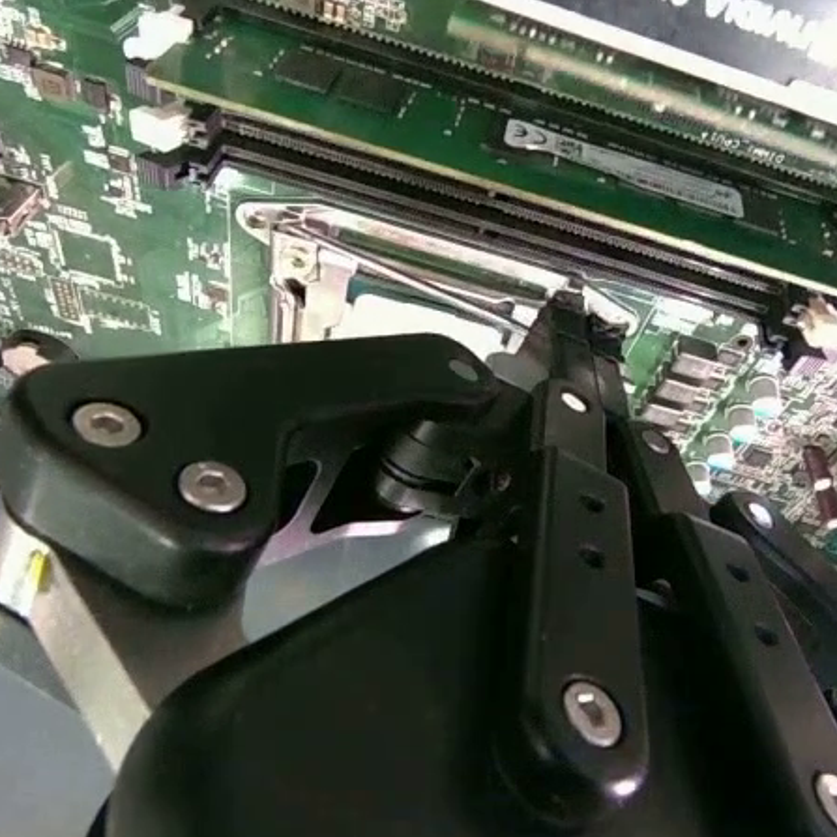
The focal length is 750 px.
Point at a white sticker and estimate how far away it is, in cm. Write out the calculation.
Location: (525, 137)
Edges: (507, 130), (742, 206)
Apparent size = √((742 − 507)² + (206 − 130)²) = 247 px
Actual size ≈ 4.7 cm
Depth = focal length × actual size ÷ apparent size = 750 × 4.7 ÷ 247 = 14.3 cm
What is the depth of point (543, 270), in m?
0.18
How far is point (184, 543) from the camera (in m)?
0.07
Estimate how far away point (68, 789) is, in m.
0.20
